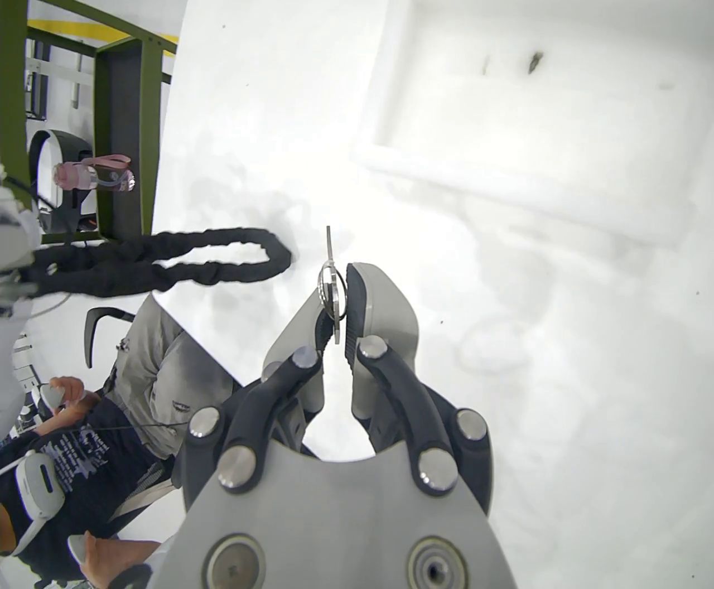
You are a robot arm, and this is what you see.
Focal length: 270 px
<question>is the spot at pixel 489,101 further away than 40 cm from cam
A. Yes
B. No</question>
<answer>B</answer>
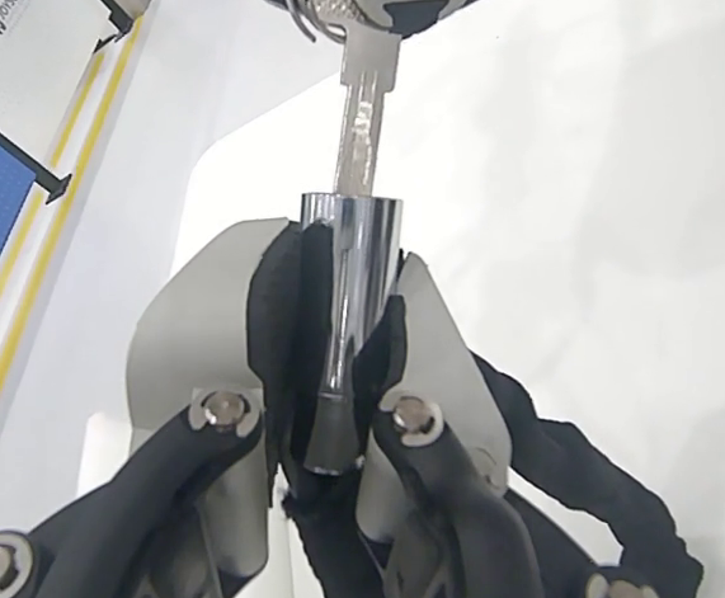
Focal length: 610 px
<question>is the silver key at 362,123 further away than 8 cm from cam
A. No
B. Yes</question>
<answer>B</answer>
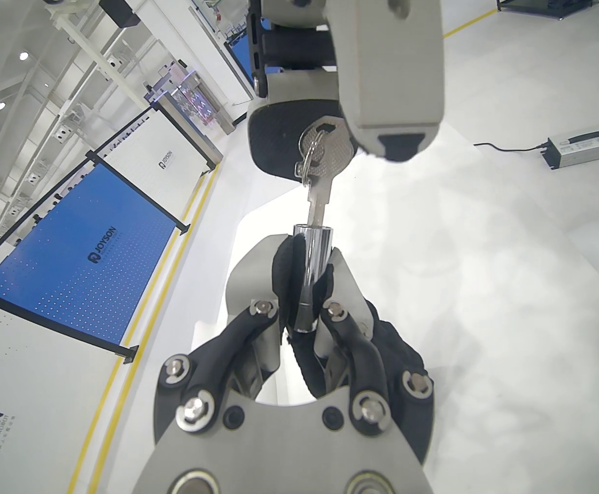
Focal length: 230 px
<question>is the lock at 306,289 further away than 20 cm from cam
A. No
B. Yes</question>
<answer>A</answer>
